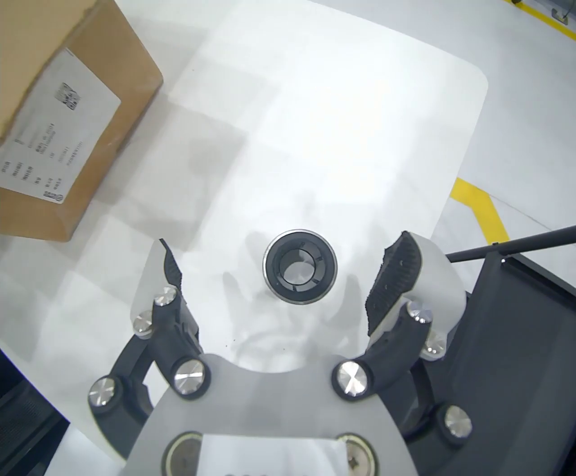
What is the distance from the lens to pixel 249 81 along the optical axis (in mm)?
256

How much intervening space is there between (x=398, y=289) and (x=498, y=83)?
1.57 meters

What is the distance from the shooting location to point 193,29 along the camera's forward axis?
280 millimetres

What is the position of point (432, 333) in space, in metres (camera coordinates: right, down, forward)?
(0.053, 0.035, 0.070)

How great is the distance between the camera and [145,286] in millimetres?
93

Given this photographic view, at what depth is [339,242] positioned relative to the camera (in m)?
0.21

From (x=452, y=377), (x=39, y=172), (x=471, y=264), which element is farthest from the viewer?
(x=471, y=264)

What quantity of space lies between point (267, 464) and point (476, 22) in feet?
6.42

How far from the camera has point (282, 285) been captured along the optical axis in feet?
0.48

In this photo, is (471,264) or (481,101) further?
(471,264)

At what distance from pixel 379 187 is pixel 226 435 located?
22.8cm

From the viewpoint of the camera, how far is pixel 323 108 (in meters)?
0.24

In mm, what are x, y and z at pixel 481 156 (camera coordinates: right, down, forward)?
(903, -331, 870)

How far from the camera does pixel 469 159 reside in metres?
0.87

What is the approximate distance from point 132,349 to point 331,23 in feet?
1.26

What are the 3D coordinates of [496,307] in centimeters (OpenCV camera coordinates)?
(42.6, 14.7, 37.9)

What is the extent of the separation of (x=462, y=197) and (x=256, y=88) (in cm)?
100.1

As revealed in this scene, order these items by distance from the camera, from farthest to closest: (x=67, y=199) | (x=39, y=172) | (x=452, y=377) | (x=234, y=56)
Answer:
(x=452, y=377), (x=234, y=56), (x=67, y=199), (x=39, y=172)

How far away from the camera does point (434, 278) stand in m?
0.07

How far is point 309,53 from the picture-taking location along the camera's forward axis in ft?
0.84

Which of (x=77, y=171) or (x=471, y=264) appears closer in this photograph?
(x=77, y=171)

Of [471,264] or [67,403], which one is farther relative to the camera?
[471,264]

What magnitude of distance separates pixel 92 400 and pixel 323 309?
178mm
